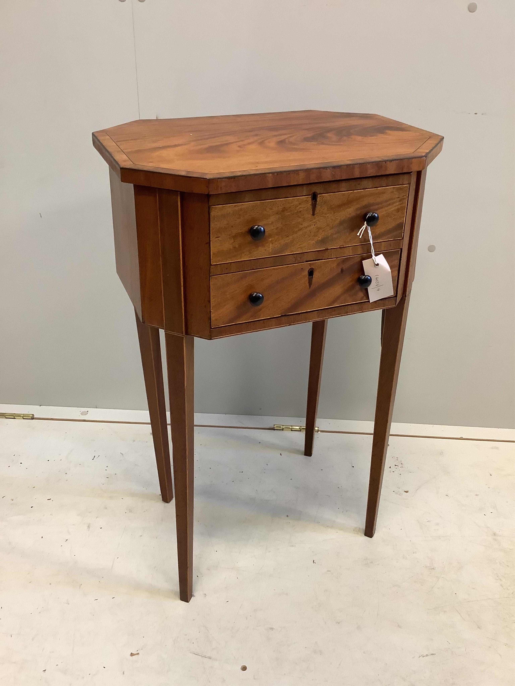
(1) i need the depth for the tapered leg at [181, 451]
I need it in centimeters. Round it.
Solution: Depth: 145 cm.
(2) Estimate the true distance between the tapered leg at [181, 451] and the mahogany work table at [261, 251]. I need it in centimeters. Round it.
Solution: About 35 cm.
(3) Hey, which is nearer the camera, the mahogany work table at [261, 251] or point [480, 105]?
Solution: The mahogany work table at [261, 251], I think.
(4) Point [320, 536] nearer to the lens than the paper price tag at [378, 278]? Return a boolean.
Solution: false
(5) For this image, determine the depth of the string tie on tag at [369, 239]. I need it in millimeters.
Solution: It's 1390 mm away.
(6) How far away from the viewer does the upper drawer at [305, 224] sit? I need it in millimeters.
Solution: 1342 mm, roughly.
